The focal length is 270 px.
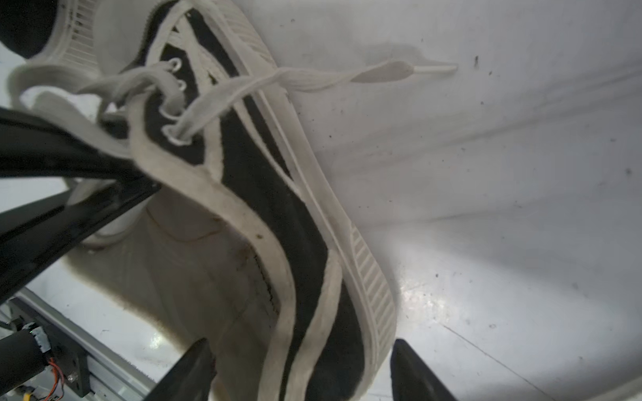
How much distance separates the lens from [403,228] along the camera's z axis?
0.456ft

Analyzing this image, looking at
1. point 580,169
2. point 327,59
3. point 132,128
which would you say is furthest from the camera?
point 327,59

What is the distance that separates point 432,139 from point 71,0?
23.5 cm

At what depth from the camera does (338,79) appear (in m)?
0.137

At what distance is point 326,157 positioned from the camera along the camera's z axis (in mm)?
147

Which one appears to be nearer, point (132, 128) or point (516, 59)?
point (132, 128)

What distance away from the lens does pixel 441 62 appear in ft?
0.393

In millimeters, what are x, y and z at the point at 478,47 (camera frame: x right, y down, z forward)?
(64, -58, 114)

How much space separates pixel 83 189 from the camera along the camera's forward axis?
0.324ft

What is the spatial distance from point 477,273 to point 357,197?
0.065 m

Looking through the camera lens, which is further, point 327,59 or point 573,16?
point 327,59

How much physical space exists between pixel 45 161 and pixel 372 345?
13.2 cm

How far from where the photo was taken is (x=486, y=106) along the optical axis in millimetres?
117

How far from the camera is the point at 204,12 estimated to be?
0.117m

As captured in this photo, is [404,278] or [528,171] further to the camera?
[404,278]

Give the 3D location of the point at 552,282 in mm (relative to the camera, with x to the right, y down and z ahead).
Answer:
(97, 32, 120)

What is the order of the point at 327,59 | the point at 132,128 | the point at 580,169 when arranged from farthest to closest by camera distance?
the point at 327,59 > the point at 580,169 > the point at 132,128

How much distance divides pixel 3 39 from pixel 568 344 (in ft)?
1.112

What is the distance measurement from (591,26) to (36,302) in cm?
59.1

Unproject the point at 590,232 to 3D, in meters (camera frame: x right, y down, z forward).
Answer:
(0.105, 0.012, 0.113)

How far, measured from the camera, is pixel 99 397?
317mm

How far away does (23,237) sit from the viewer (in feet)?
0.280

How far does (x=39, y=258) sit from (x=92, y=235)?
23mm
